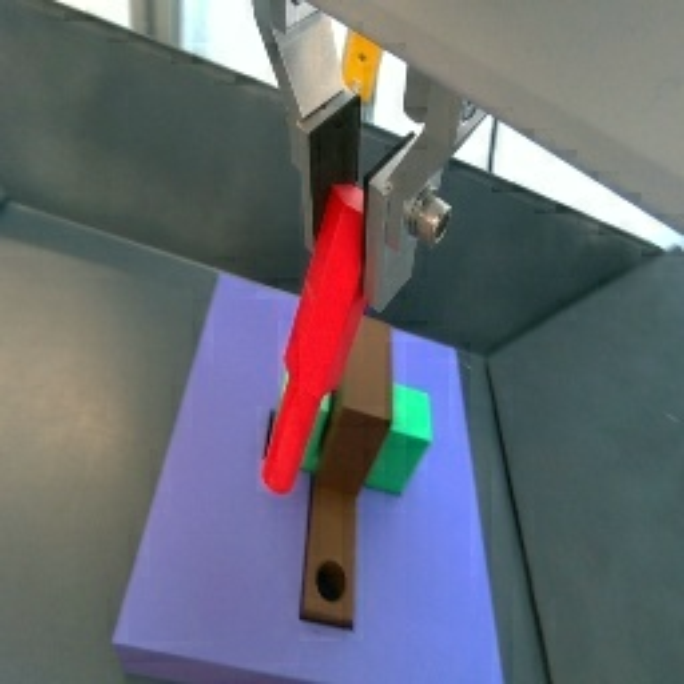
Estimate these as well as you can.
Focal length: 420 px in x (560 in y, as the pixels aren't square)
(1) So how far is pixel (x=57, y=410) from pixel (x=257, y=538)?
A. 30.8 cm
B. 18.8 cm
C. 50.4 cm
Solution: B. 18.8 cm
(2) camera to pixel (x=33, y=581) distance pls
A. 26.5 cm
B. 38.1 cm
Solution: A. 26.5 cm
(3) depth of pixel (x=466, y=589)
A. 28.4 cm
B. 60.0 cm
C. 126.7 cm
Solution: A. 28.4 cm
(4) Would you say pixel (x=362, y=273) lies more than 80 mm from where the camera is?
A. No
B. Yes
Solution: B. Yes
